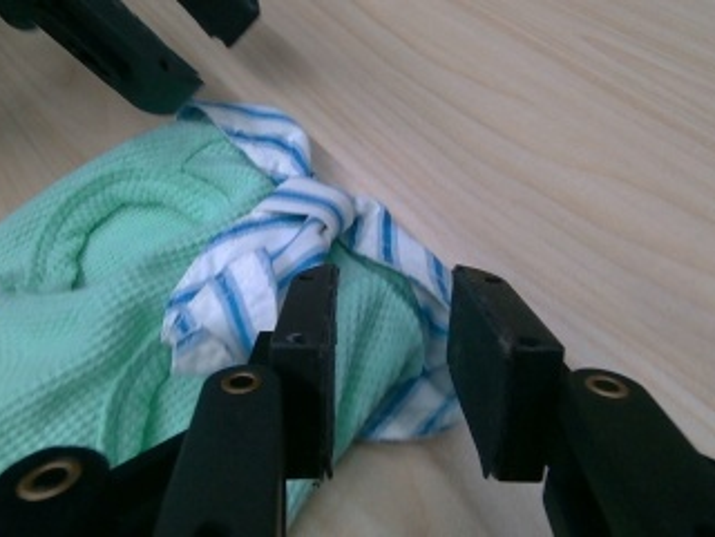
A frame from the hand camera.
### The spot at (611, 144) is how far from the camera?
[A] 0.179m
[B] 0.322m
A

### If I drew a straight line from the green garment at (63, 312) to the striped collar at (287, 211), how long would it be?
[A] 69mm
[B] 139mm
A

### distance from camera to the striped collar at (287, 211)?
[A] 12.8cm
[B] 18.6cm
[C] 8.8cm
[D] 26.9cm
A

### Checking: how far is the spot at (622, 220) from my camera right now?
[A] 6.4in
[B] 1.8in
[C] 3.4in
A

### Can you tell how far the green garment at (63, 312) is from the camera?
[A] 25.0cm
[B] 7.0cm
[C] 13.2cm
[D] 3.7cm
C

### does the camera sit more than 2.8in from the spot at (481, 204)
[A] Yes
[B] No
A

